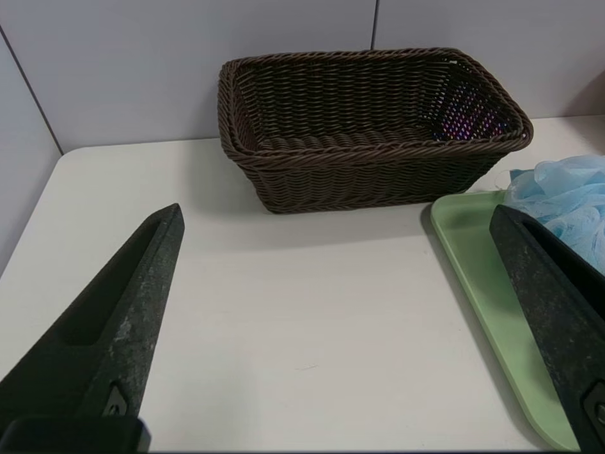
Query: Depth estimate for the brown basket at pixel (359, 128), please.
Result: 54.6 centimeters.
